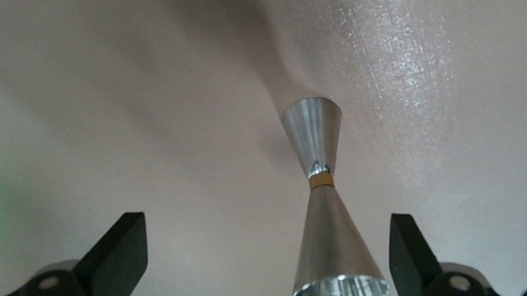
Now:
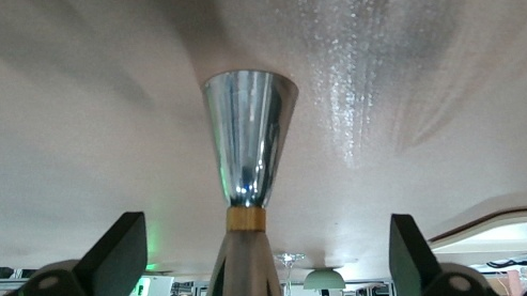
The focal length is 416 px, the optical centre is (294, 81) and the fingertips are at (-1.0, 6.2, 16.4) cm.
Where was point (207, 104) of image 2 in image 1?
[287, 128]
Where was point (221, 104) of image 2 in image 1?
[294, 121]
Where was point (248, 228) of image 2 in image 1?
[322, 183]
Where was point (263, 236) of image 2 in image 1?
[334, 190]
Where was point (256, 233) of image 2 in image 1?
[327, 186]
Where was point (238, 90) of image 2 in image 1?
[302, 110]
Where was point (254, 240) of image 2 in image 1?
[328, 191]
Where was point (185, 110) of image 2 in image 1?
[274, 143]
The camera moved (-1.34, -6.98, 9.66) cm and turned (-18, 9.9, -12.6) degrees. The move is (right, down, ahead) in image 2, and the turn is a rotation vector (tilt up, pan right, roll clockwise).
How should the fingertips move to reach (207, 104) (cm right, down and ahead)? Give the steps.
Same point in image 1: (287, 128)
Lens distortion: small
Without the rotation = (287, 128) rotated by (18, -9.9, 12.6) degrees = (218, -15)
Shift in y = -15 − 104 = -119 px
Pixels from centre = -15 − 81 = -96 px
Depth = (focal length × move down − pixels from centre × move ahead) ÷ shift = (416 × (-6.98) − (-96) × 9.66) ÷ (-119) = (-2903.68 − (-927.36)) ÷ (-119) = -1976.32 ÷ (-119) = 16.6 cm
Right of the camera = (x − centre x) × depth ÷ focal length = (207 − 294) × 16.6 ÷ 416 = -3.5 cm
Down from the camera = (y − centre y) × depth ÷ focal length = (104 − 81) × 16.6 ÷ 416 = 0.9 cm
From the fingertips = (right, down, depth) − fingertips = (-3.5, 0.9, 16.6) − (-1.0, 6.2, 16.4) = (-2.5, -5.3, 0.2) cm
Between the fingers? no
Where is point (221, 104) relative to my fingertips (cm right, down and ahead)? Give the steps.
Same point in image 1: (294, 121)
Lens distortion: small
Without the rotation = (294, 121) rotated by (18, -9.9, 12.6) degrees = (226, -20)
Shift in y = -20 − 104 = -124 px
Pixels from centre = -20 − 81 = -101 px
Depth = (focal length × move down − pixels from centre × move ahead) ÷ shift = (416 × (-6.98) − (-101) × 9.66) ÷ (-124) = (-2903.68 − (-975.66)) ÷ (-124) = -1928.02 ÷ (-124) = 15.5 cm
Right of the camera = (x − centre x) × depth ÷ focal length = (221 − 294) × 15.5 ÷ 416 = -2.7 cm
Down from the camera = (y − centre y) × depth ÷ focal length = (104 − 81) × 15.5 ÷ 416 = 0.9 cm
From the fingertips = (right, down, depth) − fingertips = (-2.7, 0.9, 15.5) − (-1.0, 6.2, 16.4) = (-1.7, -5.3, -0.9) cm
Between the fingers? no
